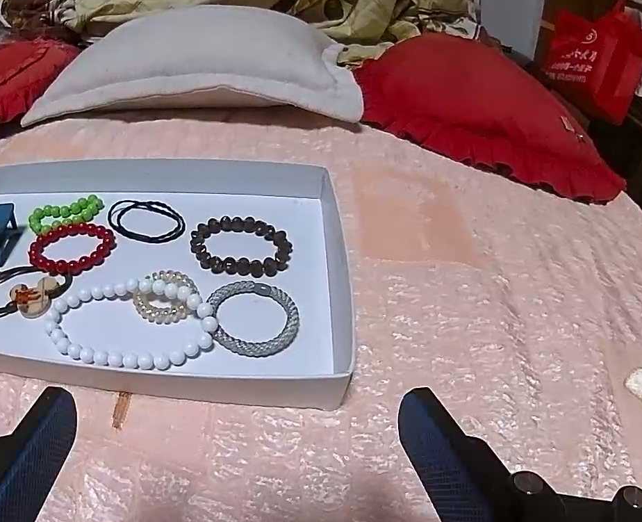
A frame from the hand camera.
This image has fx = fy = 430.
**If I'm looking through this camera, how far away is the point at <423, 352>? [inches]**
It's about 10.4 inches away.

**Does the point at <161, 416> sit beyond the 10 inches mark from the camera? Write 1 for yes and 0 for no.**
0

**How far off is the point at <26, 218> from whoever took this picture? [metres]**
I'd estimate 0.313 metres.

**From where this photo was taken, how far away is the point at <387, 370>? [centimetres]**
It's about 25.0 centimetres away.

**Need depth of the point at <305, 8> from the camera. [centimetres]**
Roughly 89.6 centimetres from the viewpoint.

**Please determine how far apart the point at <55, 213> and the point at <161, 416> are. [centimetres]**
They're about 21.9 centimetres apart.

